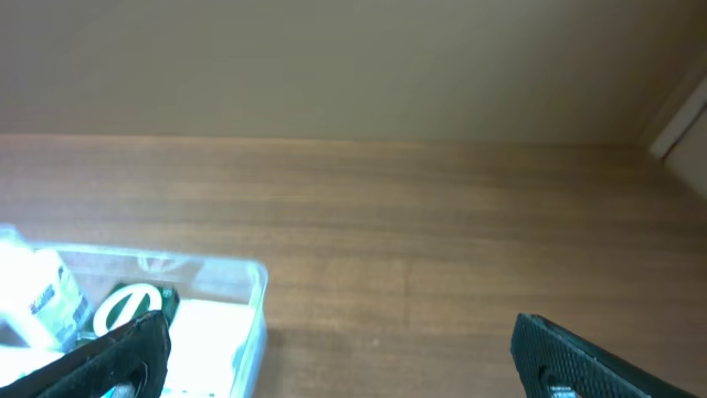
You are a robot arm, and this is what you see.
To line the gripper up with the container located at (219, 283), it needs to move 12.6 cm to the left.
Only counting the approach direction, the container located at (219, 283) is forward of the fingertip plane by 20.3 cm.
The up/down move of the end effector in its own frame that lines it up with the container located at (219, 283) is 14.5 cm down.
